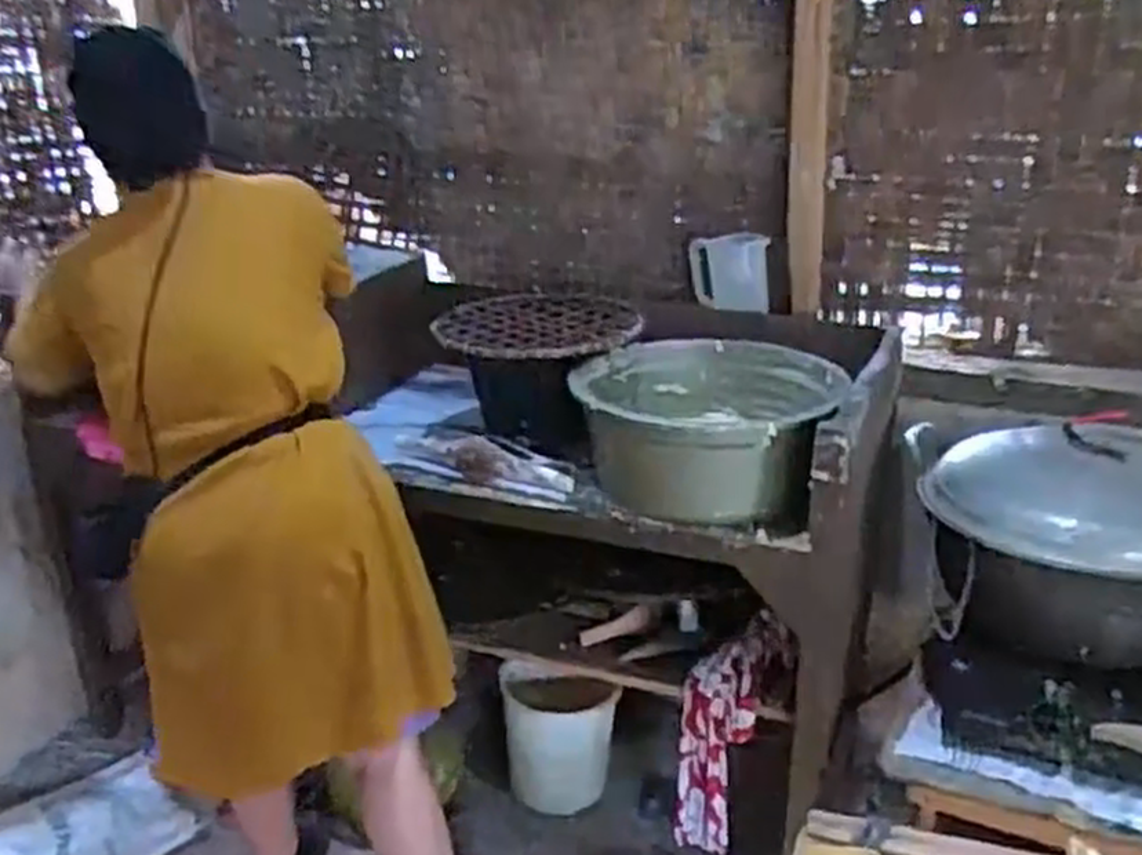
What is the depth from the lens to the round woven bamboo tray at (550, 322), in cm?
178.6
